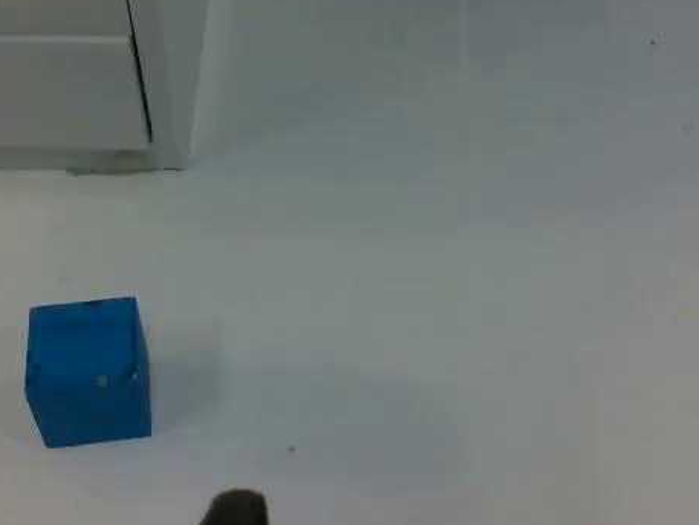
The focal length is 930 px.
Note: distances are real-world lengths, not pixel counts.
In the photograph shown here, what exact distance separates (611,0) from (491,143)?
18.9 cm

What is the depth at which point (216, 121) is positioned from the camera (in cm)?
60.7

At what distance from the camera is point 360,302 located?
0.51 meters

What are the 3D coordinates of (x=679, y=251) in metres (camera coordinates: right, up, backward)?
(0.187, 0.006, -0.543)

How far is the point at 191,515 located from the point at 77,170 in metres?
0.25

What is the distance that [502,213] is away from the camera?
22.05 inches

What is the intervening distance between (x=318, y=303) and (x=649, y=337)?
0.18 m

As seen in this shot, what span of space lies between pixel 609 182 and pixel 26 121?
1.147ft

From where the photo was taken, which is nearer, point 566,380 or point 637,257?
point 566,380

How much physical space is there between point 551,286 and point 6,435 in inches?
11.69

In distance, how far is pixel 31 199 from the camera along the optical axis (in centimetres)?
55.4

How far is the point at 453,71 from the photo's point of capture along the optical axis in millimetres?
649

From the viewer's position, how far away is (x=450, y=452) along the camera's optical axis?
1.478 feet

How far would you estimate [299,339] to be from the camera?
49.2cm

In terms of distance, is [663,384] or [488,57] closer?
[663,384]

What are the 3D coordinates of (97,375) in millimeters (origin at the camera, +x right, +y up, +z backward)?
(-114, -51, -414)

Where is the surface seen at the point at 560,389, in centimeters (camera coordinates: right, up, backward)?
(10.7, -6.5, -47.7)

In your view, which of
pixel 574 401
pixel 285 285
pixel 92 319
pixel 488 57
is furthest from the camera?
pixel 488 57

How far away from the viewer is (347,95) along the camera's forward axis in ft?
2.06

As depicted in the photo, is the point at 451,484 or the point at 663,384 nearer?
the point at 451,484

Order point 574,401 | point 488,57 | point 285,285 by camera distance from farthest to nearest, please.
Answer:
point 488,57
point 285,285
point 574,401

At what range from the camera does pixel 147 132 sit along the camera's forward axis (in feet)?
1.83

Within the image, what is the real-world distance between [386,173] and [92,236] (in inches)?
7.13
